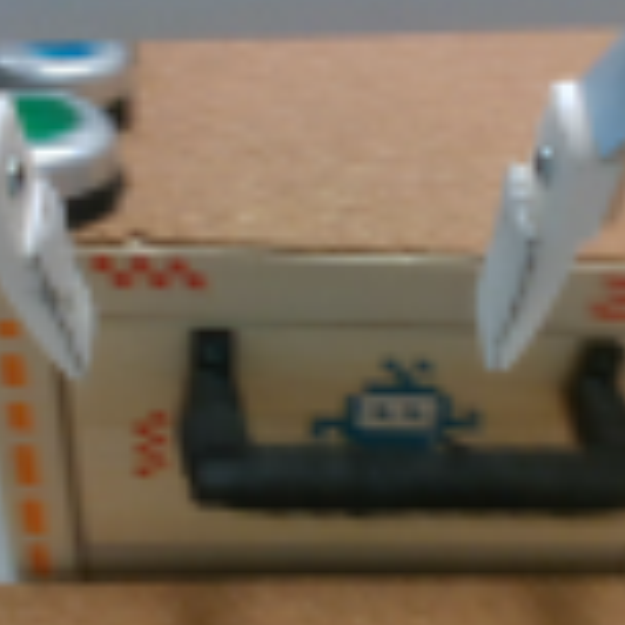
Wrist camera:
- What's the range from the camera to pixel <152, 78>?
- 44.8 cm
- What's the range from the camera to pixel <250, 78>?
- 46.1 cm
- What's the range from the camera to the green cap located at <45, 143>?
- 34.6 cm
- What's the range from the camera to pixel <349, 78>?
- 46.9 cm
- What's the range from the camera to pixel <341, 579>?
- 43.7 cm
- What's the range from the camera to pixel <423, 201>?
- 38.0 cm
